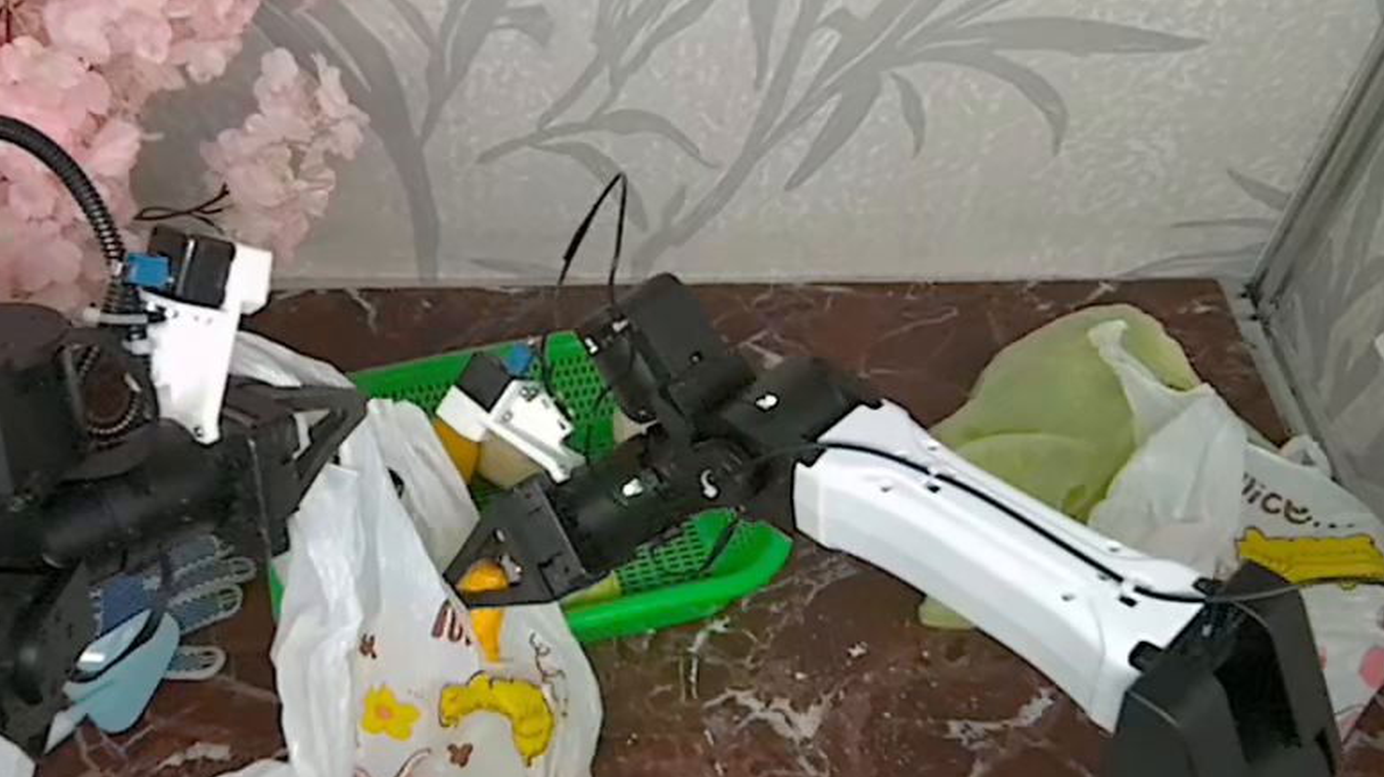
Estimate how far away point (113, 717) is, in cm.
95.2
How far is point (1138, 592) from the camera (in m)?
0.533
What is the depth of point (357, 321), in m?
1.215
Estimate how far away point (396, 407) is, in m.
0.747
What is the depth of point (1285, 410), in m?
1.173
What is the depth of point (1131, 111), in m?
1.139
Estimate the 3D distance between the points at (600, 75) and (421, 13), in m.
0.157
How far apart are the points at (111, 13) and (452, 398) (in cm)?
27.9
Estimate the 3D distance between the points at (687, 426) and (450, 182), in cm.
57.7
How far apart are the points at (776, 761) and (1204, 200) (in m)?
0.679
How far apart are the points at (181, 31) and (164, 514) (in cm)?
32.9
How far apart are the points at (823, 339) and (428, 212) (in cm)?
38.1
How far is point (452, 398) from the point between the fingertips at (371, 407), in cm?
9.4
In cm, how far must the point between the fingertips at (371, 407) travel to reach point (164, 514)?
13.4
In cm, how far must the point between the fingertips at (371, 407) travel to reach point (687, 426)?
16.3
